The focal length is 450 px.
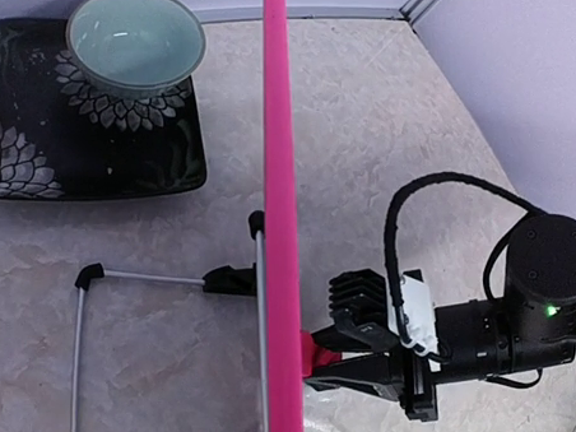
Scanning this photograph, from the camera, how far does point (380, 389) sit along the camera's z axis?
11.45 inches

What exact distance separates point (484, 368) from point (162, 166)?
29.5cm

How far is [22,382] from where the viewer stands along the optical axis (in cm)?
26.1

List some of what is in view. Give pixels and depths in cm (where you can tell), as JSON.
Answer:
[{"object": "wire stand", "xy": [77, 370]}, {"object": "black patterned plate", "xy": [24, 147], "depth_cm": 32.0}, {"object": "green bowl", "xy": [135, 37], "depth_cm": 37.6}, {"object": "red eraser", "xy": [320, 352], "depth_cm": 31.7}]

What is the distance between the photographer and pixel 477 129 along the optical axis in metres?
0.68

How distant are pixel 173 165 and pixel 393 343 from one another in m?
0.23

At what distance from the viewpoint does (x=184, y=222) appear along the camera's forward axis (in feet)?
1.23

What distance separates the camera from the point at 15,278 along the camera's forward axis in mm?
288

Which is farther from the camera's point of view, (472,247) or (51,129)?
(472,247)

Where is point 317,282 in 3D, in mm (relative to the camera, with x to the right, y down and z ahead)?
(28, 61, 413)

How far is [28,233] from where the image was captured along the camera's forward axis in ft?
1.00

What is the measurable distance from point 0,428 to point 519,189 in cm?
80.9

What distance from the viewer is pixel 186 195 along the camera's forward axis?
38.5cm

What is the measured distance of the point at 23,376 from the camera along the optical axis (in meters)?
0.26

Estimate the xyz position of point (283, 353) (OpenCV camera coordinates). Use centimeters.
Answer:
(-0.1, 2.5, 7.9)

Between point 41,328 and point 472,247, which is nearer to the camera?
point 41,328

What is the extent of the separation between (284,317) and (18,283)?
0.29 metres
